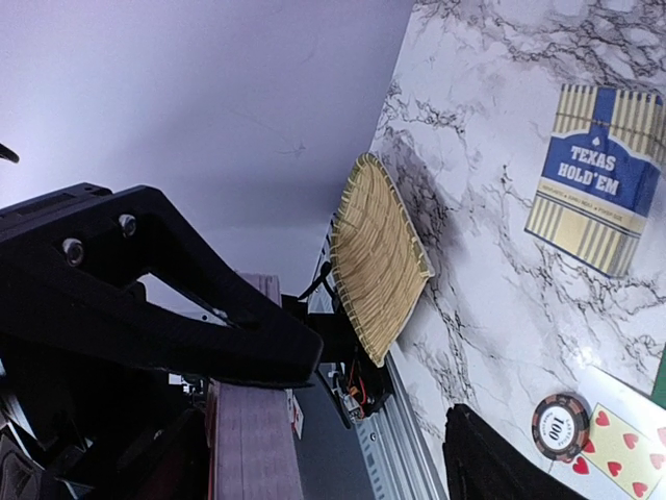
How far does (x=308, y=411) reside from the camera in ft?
2.050

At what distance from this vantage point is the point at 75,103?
15.24 inches

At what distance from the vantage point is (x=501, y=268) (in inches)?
8.97

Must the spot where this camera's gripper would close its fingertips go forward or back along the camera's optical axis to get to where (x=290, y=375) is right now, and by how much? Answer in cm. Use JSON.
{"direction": "back", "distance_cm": 2.1}

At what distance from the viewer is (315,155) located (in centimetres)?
51.8

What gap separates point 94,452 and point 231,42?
1.467 ft

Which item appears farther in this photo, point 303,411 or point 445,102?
point 303,411

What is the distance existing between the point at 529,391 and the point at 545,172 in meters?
0.133

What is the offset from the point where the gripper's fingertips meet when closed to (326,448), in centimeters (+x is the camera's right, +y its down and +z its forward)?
(0.2, 27.0, 42.1)

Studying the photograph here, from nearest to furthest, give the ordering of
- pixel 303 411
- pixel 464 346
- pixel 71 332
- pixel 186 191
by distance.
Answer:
pixel 71 332 → pixel 464 346 → pixel 186 191 → pixel 303 411

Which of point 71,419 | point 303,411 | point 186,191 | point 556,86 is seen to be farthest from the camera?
point 303,411

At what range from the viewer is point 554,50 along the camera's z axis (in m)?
0.179

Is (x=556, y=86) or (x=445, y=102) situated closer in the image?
(x=556, y=86)

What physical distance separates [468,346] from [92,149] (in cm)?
53.1

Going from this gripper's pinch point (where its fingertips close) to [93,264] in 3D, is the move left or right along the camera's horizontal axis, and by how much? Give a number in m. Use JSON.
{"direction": "left", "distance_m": 0.060}

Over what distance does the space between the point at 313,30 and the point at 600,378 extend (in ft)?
1.515

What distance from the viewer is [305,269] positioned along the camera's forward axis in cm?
65.8

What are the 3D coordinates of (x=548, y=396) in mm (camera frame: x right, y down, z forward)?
(129, 85, 166)

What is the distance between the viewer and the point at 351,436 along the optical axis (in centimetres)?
43.2

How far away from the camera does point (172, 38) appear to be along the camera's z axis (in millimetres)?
372

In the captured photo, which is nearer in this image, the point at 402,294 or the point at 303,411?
the point at 402,294

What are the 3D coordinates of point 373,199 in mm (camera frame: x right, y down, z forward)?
(56, -56, 412)

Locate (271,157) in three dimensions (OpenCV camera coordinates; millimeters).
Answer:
(-78, -130, 508)

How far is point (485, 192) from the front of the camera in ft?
0.817

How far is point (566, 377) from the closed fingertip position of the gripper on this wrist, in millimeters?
154

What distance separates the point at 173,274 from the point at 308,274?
570 millimetres

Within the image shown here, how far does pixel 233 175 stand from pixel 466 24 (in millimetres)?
375
